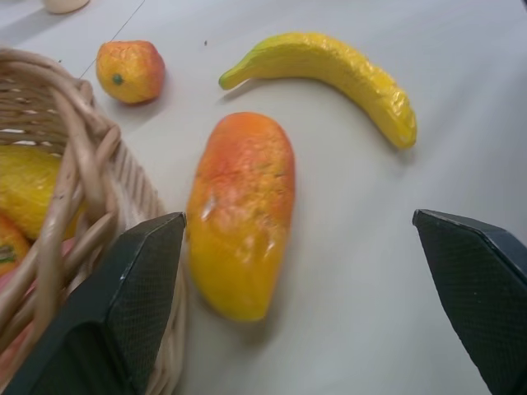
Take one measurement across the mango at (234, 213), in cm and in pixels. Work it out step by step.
Real size ≈ 5.1 cm
Endpoints: (188, 201), (290, 228)
Size in the image = √((290 - 188)² + (228 - 201)²) = 106 px
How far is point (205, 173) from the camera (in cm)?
16.6
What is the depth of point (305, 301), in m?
0.166
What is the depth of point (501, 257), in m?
0.066
